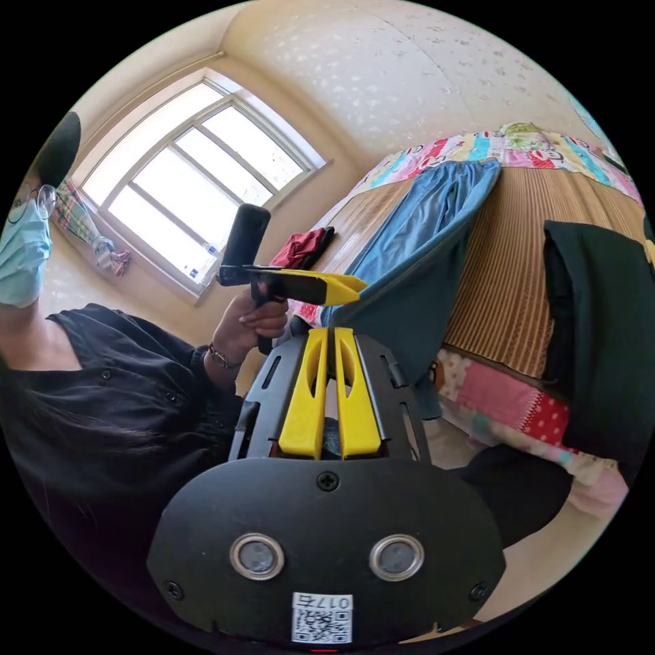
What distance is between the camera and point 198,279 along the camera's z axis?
5.190 feet

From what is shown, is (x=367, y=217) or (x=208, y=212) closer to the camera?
(x=367, y=217)

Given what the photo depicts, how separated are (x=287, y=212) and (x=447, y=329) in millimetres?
1903

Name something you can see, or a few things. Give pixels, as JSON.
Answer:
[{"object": "colourful patchwork quilt", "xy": [505, 402]}]

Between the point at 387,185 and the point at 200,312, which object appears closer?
the point at 387,185

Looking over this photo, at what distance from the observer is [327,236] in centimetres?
95.1

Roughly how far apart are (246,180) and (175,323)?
63.43 inches

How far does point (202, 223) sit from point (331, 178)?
142.9 centimetres

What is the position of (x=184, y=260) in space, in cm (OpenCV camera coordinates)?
(-140.0, -71.1, 146.6)

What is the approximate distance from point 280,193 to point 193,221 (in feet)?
3.076

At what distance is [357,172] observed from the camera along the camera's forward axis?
5.811 ft

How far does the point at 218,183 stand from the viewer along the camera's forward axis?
4.527 ft

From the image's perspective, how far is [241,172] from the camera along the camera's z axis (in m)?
1.457

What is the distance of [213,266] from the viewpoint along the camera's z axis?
5.239 feet

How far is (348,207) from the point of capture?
1.129 meters

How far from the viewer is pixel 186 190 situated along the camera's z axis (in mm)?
1248

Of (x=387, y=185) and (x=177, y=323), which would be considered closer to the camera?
(x=387, y=185)

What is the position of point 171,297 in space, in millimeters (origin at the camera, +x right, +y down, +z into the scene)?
(-1421, -329, 1366)
